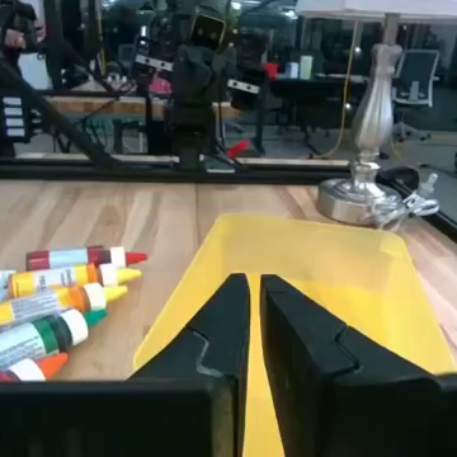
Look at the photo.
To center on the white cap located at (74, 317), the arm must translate left.
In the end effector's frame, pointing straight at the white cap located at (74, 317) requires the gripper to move down.
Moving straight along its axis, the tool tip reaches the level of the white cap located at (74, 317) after 0.184 meters.
